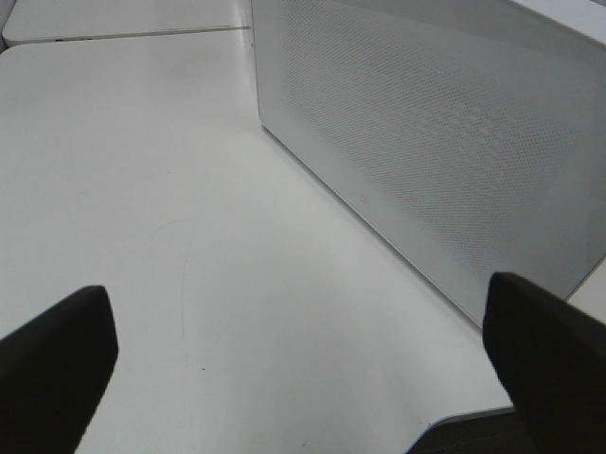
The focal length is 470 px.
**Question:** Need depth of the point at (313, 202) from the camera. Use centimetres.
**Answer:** 48.1

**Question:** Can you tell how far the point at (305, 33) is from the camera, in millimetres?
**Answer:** 389

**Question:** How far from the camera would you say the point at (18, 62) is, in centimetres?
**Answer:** 63.2

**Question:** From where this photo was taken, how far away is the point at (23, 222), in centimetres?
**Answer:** 46.0

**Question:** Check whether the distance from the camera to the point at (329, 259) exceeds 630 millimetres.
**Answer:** No

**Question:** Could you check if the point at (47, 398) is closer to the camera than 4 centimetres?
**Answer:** No

